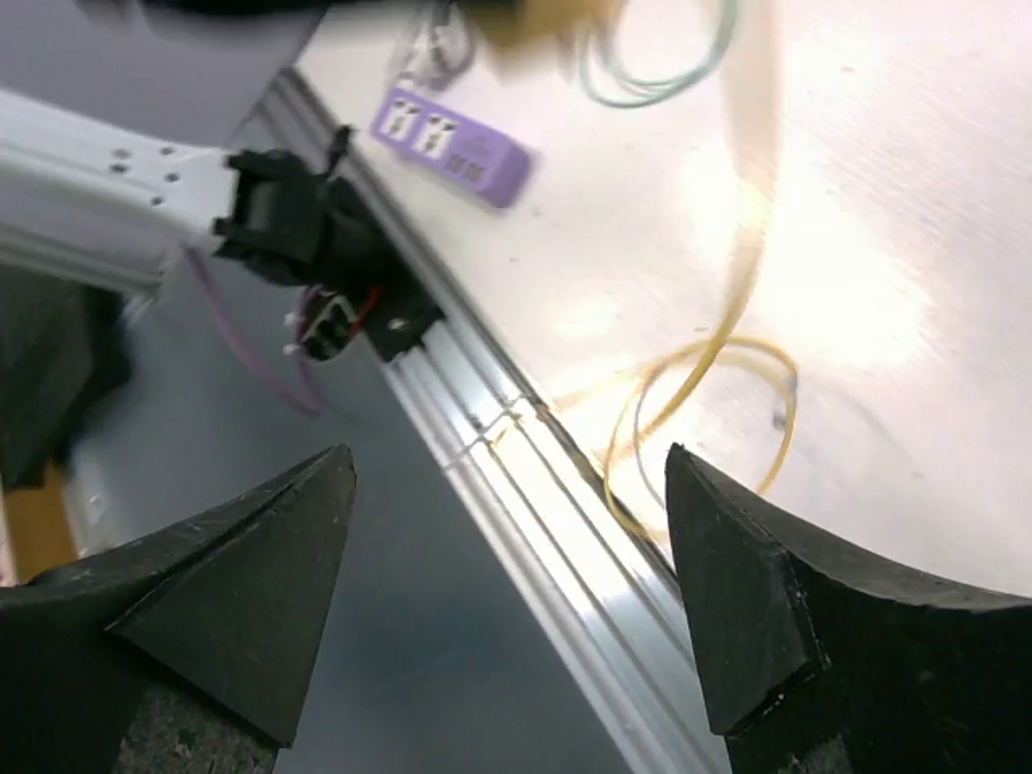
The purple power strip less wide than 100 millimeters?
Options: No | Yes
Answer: Yes
